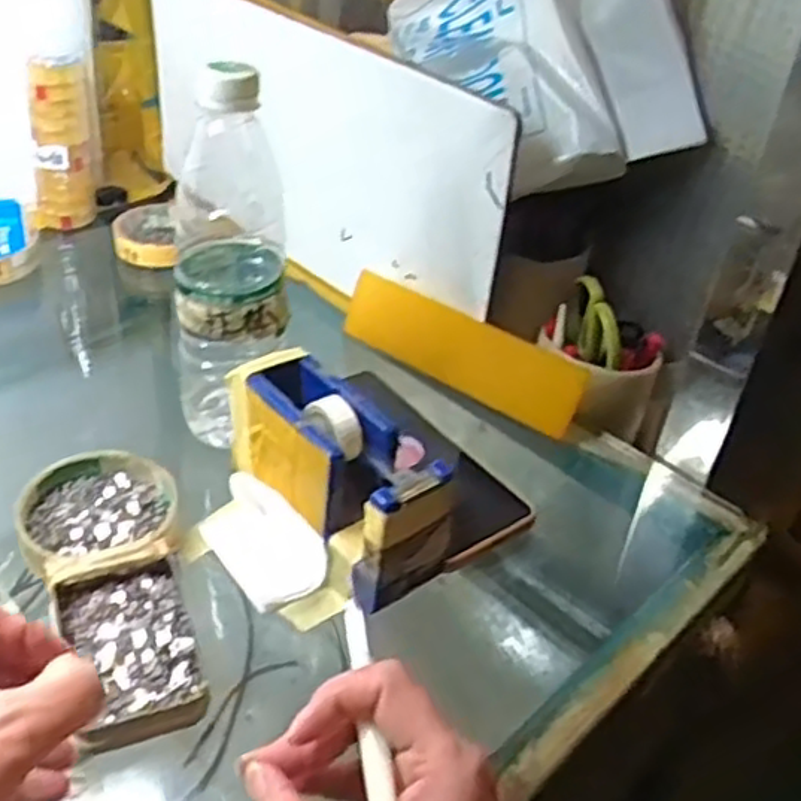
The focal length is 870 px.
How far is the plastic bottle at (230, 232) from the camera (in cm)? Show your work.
Edges: (215, 60), (225, 450)
Physical size ≈ 22.2 cm
Apparent size = √((225 - 215)² + (450 - 60)²) = 390 px
Distance = focal length × physical size / apparent size = 870 × 22.2 / 390 = 49.5 cm
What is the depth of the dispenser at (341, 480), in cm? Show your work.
Edges: (249, 362), (441, 569)
Physical size ≈ 14.8 cm
Apparent size = √((441 - 249)² + (569 - 362)²) = 282 px
Distance = focal length × physical size / apparent size = 870 × 14.8 / 282 = 45.7 cm
